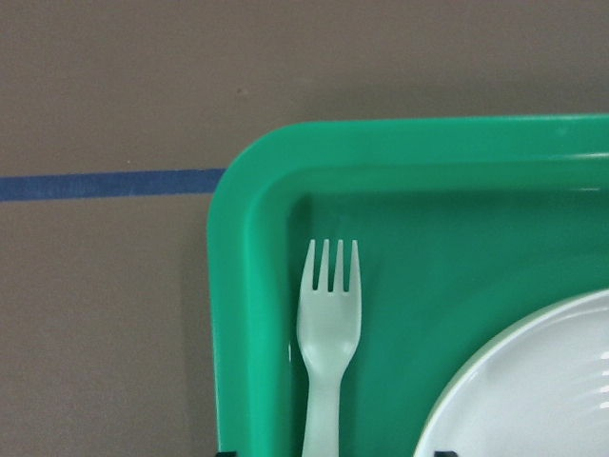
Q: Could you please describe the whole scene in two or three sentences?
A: A green tray with raised, rounded edges rests on a brownish-grey surface that has a blue stripe running across it. Inside the tray are a white fork and part of a round white dish.
Q: Calculate the distance from the point at column 115, row 69 to the fork @ column 326, row 343. Report lengths in millimeters.
A: Straight line: 149mm.
Q: Let me check the distance from the point at column 304, row 97 to the point at column 329, row 37. Report lengths in millimeters.
A: They're about 27mm apart.
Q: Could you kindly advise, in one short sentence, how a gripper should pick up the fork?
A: Grip it gently by the handle, keeping clear of the tines.
Q: Could you check if the point at column 455, row 163 is closer to the camera than 300mm?
A: yes
Q: Looking at this photo, what's the depth of the fork @ column 326, row 343, in millimeters?
A: Its depth is about 187mm.
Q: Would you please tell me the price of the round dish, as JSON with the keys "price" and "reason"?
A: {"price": null, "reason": "I can't tell the price of the dish from a photo."}
